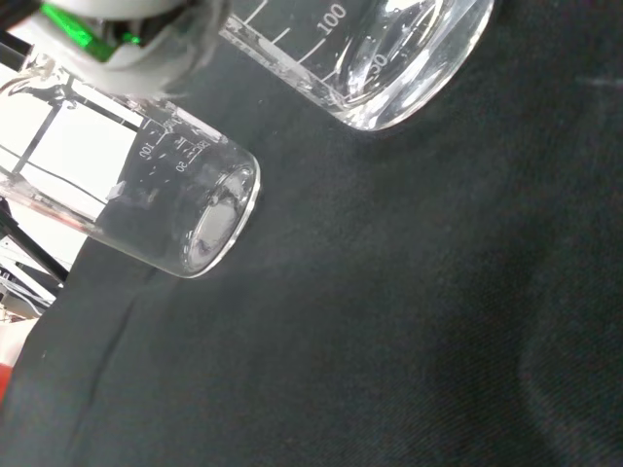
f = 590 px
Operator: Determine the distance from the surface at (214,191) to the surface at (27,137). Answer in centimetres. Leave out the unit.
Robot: 7
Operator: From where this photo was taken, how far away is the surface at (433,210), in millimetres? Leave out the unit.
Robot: 145
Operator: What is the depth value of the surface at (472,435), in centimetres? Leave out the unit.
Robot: 11
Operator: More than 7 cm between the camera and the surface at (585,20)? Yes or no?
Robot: yes
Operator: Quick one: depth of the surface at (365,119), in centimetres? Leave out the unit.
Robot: 18
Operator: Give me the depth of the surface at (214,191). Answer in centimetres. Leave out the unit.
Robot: 24
